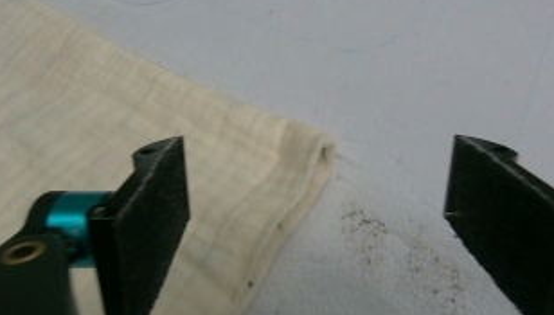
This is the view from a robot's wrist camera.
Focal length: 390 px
Prompt: Seen from the camera, which is farther off, point 484,225 or point 80,105?
Response: point 80,105

Prompt: Say the depth of point 270,274. Report lengths in centimetres.
Response: 13.9 cm

Prompt: Give me the range from the camera to point 116,242. Report lengths in centimetres.
Response: 6.8 cm

Prompt: How far does point 160,175 sit from point 270,274 (centimetres)?
Response: 6.9 cm

